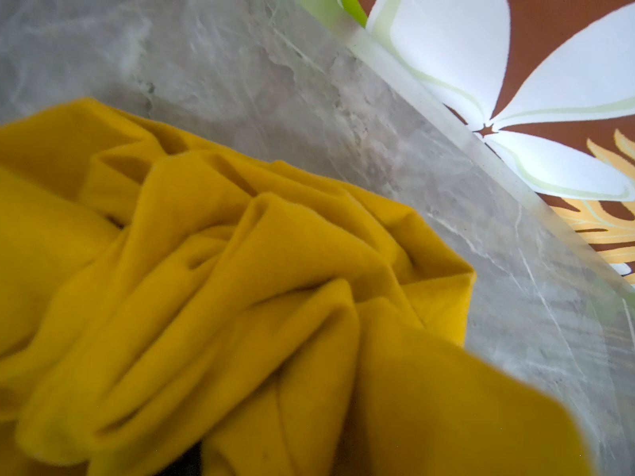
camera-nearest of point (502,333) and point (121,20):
point (121,20)
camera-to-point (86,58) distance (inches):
4
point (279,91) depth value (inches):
5
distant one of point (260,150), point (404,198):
point (404,198)
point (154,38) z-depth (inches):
4
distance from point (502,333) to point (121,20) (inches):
10
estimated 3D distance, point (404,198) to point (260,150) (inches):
3
